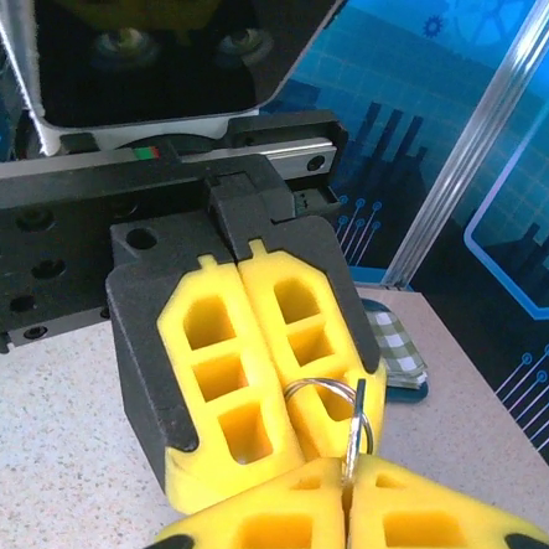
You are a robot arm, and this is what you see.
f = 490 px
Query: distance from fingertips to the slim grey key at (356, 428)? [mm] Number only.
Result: 14
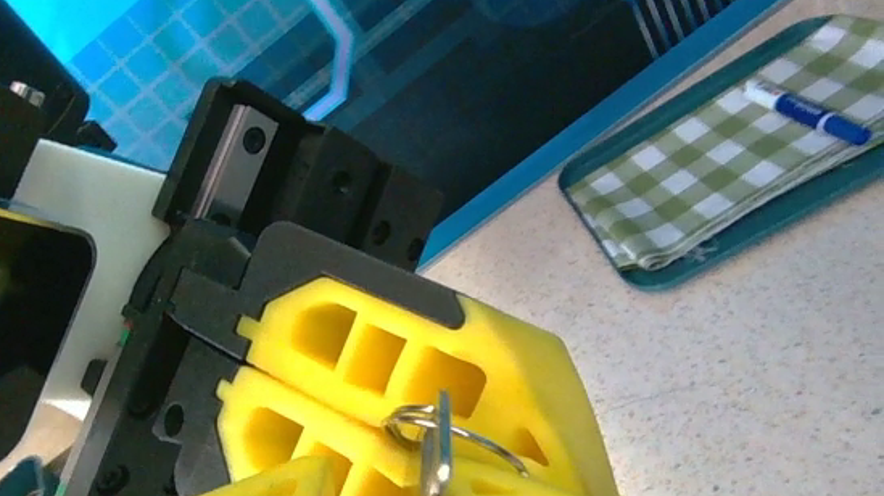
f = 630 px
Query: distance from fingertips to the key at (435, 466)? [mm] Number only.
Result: 16
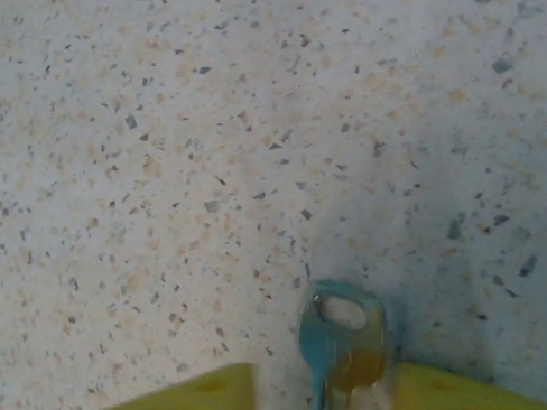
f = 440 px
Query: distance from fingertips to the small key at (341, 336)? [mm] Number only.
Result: 11
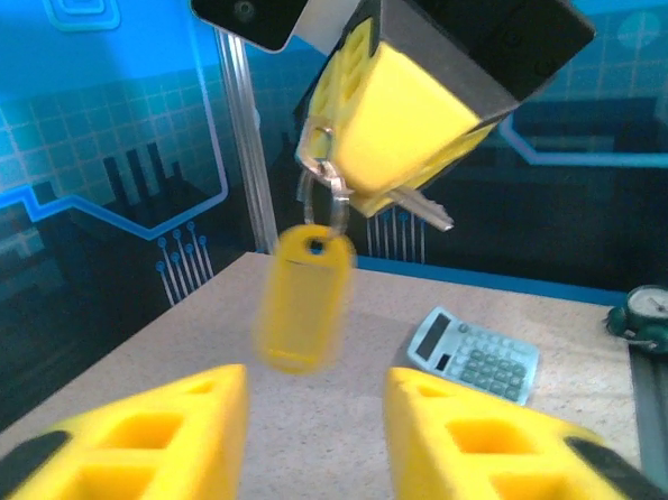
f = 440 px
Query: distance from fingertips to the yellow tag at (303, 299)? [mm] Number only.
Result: 46
